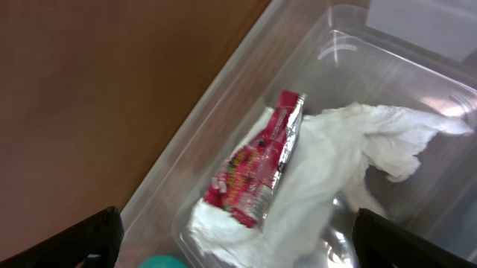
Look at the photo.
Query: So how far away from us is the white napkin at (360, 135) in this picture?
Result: 210 millimeters.
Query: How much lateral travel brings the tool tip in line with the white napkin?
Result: Right 107 millimeters.
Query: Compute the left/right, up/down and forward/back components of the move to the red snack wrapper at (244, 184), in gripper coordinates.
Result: Right 7 millimeters, down 73 millimeters and forward 121 millimeters.
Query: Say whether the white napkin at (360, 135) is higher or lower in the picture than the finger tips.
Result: Higher.
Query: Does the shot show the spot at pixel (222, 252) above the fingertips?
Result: No.
